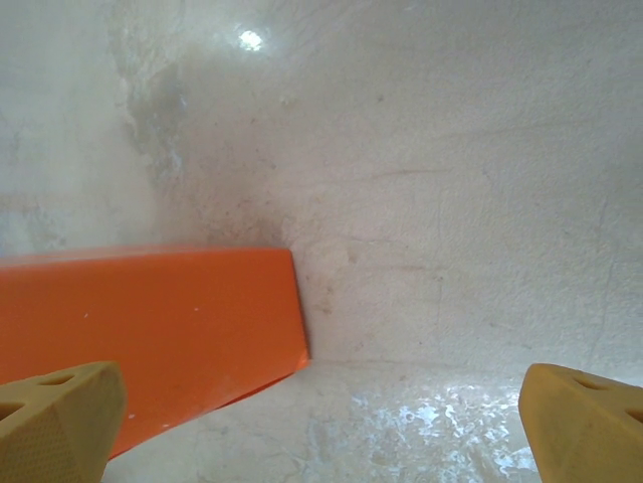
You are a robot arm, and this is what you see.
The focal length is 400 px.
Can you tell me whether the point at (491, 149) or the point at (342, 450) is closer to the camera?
point at (491, 149)
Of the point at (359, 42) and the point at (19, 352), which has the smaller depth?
point at (19, 352)
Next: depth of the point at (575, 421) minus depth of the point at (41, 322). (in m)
-0.057
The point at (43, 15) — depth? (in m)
0.396
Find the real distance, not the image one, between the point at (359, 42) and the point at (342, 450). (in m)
0.220
